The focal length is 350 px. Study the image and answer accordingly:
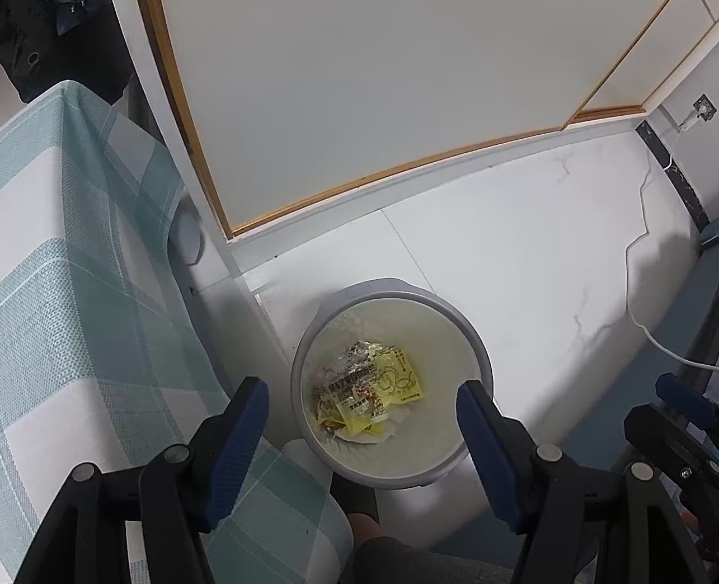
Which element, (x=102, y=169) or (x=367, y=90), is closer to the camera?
(x=102, y=169)

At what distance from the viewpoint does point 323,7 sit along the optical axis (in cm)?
19.8

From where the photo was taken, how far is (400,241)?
61.6 cm

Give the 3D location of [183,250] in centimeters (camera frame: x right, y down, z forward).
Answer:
(-26.7, -6.5, 47.4)

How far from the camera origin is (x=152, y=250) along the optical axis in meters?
0.297

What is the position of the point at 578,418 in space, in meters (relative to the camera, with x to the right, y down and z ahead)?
(0.435, 0.248, 0.551)

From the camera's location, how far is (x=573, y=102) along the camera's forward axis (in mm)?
546

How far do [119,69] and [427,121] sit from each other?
1.314 ft

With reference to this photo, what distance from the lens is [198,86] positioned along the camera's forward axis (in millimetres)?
214

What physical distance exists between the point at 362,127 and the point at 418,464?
379 mm

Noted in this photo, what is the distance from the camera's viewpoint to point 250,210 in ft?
1.385

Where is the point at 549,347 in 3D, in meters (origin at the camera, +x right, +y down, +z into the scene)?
(0.369, 0.106, 0.593)

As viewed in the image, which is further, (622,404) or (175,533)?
(622,404)

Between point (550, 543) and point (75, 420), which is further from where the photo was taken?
point (75, 420)

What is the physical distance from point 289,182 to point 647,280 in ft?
3.055

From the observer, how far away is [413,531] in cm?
45.7

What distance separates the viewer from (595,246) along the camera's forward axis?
0.699 m

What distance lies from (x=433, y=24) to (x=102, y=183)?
1.060 ft

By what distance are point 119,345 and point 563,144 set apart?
1.051 metres

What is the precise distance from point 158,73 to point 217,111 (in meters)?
0.074

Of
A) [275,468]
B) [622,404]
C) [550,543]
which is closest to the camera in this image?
[550,543]

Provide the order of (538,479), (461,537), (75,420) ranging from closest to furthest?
(538,479)
(75,420)
(461,537)

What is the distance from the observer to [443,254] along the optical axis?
62.1 cm
